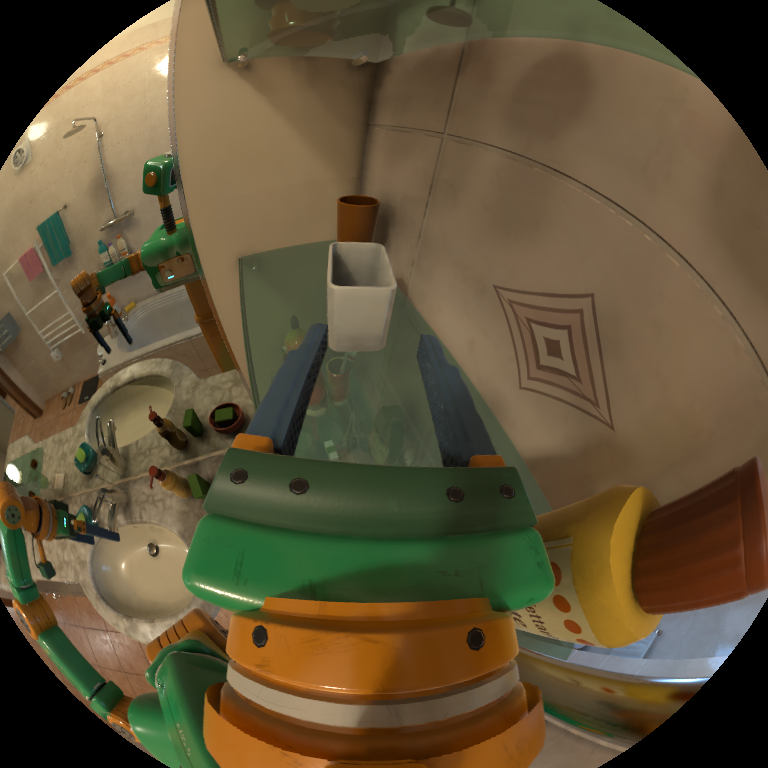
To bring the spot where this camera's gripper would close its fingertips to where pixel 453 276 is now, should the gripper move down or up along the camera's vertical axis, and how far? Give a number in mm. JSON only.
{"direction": "up", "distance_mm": 65}

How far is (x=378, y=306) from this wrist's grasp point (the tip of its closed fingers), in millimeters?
37

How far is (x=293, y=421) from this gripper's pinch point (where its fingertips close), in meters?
0.089

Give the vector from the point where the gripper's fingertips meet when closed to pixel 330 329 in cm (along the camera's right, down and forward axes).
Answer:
(-3.6, -1.6, 3.9)

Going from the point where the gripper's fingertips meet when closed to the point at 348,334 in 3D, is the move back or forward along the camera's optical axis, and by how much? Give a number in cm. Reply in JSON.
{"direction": "forward", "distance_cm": 4.3}

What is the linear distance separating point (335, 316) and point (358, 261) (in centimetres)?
7.8

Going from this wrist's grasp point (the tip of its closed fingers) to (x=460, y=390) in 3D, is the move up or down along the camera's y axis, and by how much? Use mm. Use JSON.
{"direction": "down", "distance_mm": 31}

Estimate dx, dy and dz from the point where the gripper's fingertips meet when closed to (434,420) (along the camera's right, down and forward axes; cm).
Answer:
(3.0, 4.4, -4.7)

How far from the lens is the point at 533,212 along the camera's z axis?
120 millimetres

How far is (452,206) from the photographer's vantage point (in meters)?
0.179

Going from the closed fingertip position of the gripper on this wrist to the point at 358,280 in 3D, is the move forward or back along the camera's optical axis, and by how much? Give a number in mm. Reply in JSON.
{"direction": "forward", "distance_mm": 84}

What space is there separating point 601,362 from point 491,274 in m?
0.100

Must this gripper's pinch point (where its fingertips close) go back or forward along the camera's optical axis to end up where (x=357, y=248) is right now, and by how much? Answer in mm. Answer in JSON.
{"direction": "forward", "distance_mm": 54}

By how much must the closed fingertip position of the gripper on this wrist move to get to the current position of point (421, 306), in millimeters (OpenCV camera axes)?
(47, -55, 106)

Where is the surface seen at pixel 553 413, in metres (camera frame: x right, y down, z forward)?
(0.116, 0.020, 0.156)

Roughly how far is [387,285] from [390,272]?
0.040ft

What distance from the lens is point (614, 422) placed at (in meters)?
0.112

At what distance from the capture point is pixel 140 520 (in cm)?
49.9

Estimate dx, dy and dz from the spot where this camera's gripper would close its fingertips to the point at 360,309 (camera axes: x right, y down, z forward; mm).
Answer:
(-11, -27, 23)

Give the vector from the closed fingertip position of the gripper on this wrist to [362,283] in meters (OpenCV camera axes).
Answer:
(-0.015, -0.074, 0.088)
